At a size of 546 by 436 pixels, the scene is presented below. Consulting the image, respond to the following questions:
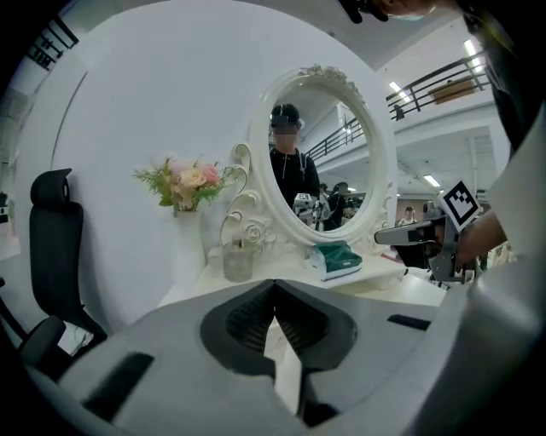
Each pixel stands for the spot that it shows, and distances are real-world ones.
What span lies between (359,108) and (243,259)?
709 mm

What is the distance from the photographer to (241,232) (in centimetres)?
31.9

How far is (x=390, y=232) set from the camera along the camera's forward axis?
0.18m

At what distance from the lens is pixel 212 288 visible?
0.23 m

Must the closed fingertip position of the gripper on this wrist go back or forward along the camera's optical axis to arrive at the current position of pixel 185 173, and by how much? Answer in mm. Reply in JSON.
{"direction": "forward", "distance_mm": 84}

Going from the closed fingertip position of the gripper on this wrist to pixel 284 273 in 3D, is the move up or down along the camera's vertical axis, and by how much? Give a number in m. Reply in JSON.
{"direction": "down", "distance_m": 0.097}

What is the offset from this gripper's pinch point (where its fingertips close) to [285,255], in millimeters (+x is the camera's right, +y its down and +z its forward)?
(29, 64, 257)

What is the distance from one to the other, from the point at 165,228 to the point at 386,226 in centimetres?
82.3

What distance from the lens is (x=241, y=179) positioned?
0.32 meters

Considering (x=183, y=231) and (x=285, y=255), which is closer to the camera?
(x=183, y=231)

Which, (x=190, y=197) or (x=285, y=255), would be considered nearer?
(x=190, y=197)

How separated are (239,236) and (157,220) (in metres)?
0.25

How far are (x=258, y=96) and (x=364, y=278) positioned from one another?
62.9 cm

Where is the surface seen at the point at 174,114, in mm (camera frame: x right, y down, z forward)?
(-295, -306, 268)

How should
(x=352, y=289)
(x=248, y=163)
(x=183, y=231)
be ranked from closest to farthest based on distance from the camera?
1. (x=183, y=231)
2. (x=248, y=163)
3. (x=352, y=289)

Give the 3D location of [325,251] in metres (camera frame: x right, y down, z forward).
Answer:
(0.138, 0.094, 0.318)

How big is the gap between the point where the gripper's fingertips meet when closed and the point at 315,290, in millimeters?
35

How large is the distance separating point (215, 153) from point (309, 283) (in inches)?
16.10

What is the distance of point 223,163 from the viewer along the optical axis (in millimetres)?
318

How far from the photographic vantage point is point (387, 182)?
42.4 cm

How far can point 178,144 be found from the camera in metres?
0.29

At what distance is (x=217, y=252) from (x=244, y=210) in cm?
14.0

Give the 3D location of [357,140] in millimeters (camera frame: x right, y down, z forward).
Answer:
(1956, -1759, 2393)

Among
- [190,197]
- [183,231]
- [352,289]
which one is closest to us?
[190,197]

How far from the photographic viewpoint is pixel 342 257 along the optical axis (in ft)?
1.01

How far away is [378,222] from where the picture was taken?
0.44 metres
